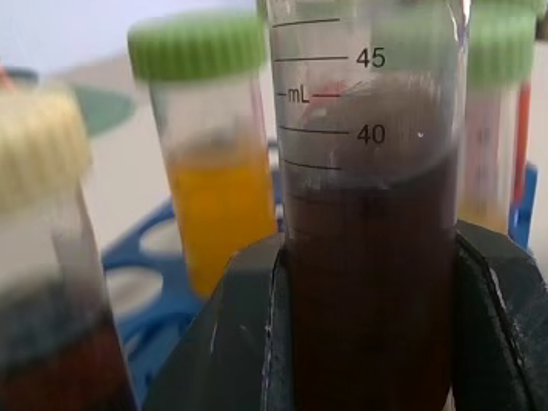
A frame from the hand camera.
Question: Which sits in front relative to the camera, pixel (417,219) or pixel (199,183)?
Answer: pixel (417,219)

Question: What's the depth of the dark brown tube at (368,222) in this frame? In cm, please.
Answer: 7.5

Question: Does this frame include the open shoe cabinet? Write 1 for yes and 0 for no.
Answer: 0

